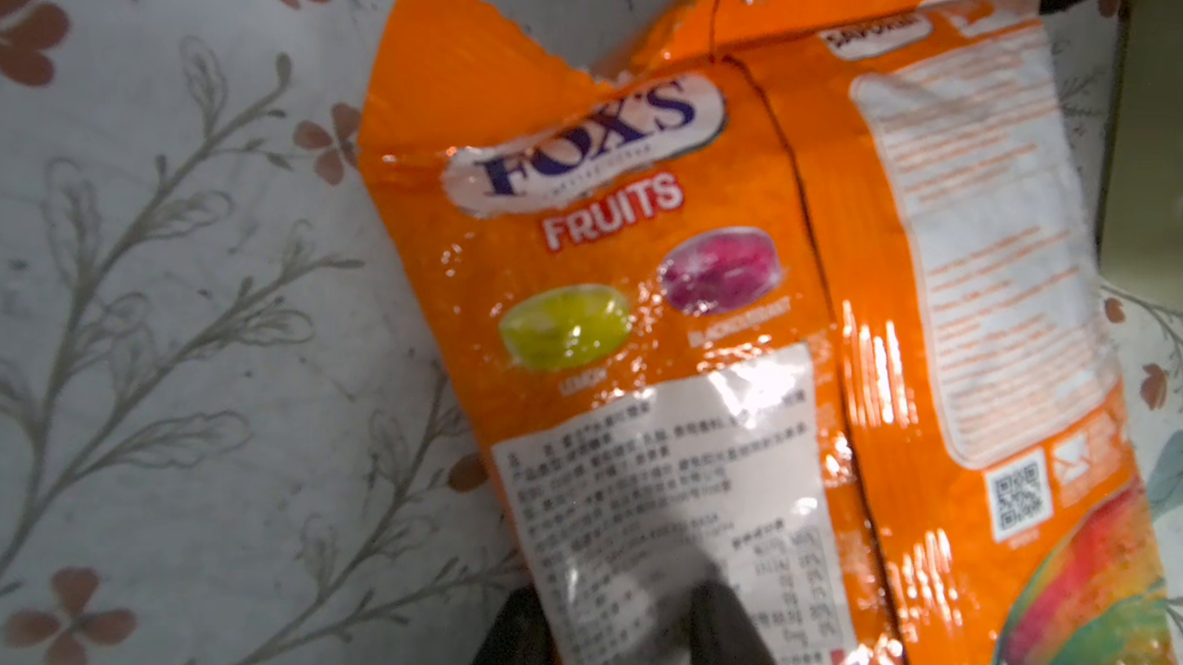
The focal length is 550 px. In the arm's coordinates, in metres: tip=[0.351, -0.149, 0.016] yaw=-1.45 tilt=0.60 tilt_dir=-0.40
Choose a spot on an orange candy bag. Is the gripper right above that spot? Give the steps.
Orange candy bag: at (747, 258)
Spot straight below the gripper: (613, 613)
Offset right in the image ~ 0.013 m
Offset up in the image ~ 0.056 m
Image right, in the arm's axes = (cos(yaw), sin(yaw)) = (cos(-1.45), sin(-1.45)) = (0.121, -0.993)
Image up, in the arm's axes = (-sin(yaw), cos(yaw)) = (0.993, 0.121)
Move = offset right * image right + offset up * image up = 0.013 * (0.121, -0.993) + 0.056 * (0.993, 0.121) = (0.057, -0.006) m
Goal = tip + move = (0.351, -0.149) + (0.057, -0.006) = (0.408, -0.155) m
Distance to move = sqrt(0.057**2 + (-0.006)**2) = 0.057 m
Lined up (within 0.02 m)? 0.057 >= 0.02, so no
